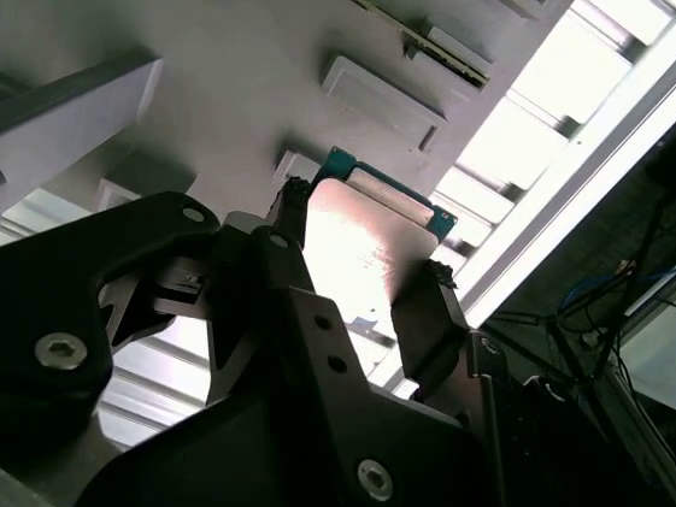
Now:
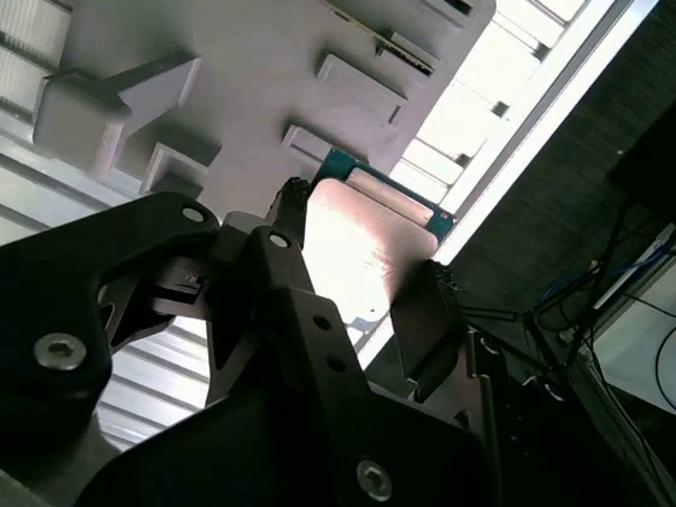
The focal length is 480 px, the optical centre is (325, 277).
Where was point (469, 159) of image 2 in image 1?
[521, 192]
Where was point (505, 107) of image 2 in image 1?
[576, 126]
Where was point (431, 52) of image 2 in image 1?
[483, 53]
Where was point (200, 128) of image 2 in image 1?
[167, 152]
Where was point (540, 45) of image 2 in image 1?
[633, 40]
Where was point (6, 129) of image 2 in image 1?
out of view
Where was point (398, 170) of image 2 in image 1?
hidden
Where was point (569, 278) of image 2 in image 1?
[596, 279]
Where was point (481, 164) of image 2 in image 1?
[538, 199]
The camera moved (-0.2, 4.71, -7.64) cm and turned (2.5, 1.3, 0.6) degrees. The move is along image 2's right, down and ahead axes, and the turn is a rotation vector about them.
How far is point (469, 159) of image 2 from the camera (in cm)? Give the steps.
Match in image 1: (521, 192)
Lens distortion: small
Corrected for the turn = (521, 192) rotated by (-2.5, -1.3, -0.6) degrees = (506, 212)
Disparity in y = 212 − 159 = 53 px
Pixels from centre = 212 − 277 = -65 px
Depth = (focal length × move down − pixels from centre × move ahead) ÷ disparity = (480 × 4.71 − (-65) × (-7.64)) ÷ 53 = (2260.8 − 496.6) ÷ 53 = 1764.2 ÷ 53 = 33.3 cm
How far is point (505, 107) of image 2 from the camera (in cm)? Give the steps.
Match in image 1: (576, 126)
Lens distortion: small
Corrected for the turn = (576, 126) rotated by (-2.5, -1.3, -0.6) degrees = (558, 148)
Disparity in x = 558 − 505 = 53 px
Pixels from centre = 558 − 325 = 233 px
Depth = (focal length × move right − pixels from centre × move ahead) ÷ disparity = (480 × (-0.2) − 233 × (-7.64)) ÷ 53 = (-96 − (-1780.12)) ÷ 53 = 1684.12 ÷ 53 = 31.8 cm
